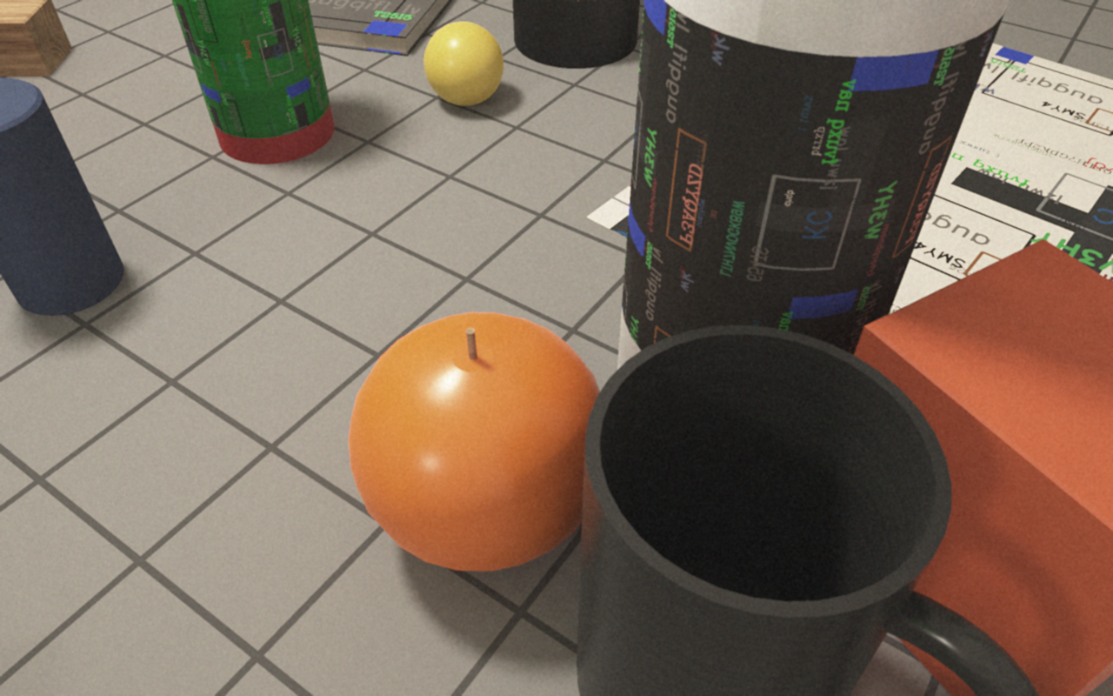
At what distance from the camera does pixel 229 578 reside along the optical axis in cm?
26.8

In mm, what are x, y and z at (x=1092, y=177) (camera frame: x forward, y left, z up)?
(421, -265, 85)

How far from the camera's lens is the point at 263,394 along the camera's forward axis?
12.68 inches

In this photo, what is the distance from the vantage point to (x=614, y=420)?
0.626ft

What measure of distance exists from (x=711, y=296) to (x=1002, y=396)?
3.09 inches

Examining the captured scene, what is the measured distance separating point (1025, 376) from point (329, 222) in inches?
11.74

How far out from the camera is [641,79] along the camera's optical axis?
0.231 m

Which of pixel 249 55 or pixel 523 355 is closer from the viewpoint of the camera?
pixel 523 355

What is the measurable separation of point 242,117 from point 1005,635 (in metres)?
0.378

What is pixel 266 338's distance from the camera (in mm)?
343

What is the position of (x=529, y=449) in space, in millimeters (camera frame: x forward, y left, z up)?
(226, 7, -27)

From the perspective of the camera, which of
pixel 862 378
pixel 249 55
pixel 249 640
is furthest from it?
pixel 249 55

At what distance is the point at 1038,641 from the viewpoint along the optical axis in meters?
0.204

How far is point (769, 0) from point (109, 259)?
0.293 m

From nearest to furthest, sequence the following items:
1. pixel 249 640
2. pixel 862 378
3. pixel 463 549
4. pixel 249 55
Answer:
pixel 862 378 < pixel 463 549 < pixel 249 640 < pixel 249 55

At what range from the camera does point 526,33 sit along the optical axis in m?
0.498

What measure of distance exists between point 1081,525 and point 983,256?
0.744ft

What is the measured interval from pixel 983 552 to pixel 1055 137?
32.6 centimetres

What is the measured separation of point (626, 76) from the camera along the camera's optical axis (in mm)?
492

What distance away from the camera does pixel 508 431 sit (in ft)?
0.736

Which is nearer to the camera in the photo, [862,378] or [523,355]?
[862,378]

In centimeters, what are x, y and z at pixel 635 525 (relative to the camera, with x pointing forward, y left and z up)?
(24.1, -2.2, -5.0)

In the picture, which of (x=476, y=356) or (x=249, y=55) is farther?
(x=249, y=55)
